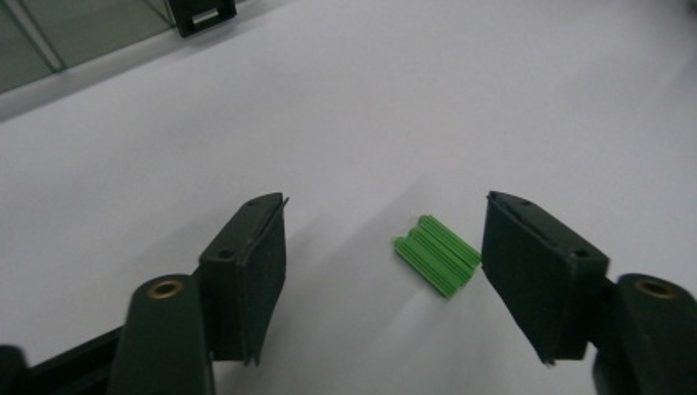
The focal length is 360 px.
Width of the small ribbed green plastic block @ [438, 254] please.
0.026 m
